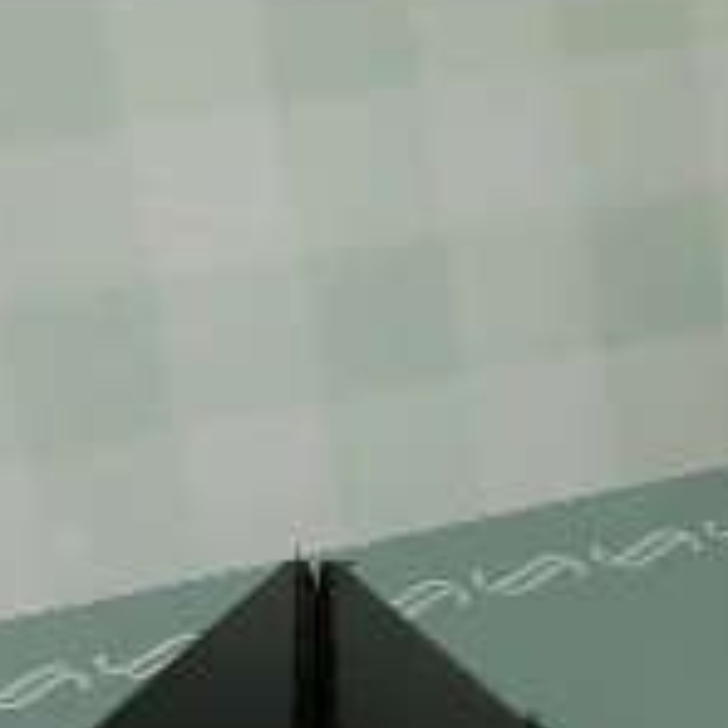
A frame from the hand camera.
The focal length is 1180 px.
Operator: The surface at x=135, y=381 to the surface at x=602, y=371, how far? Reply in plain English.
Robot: About 12.9cm apart.
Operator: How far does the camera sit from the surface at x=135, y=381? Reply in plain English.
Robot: I'd estimate 30.6cm.
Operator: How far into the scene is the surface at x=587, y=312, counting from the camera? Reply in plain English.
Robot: It's about 33.1cm away.
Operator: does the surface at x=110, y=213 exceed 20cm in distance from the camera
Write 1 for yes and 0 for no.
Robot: 1
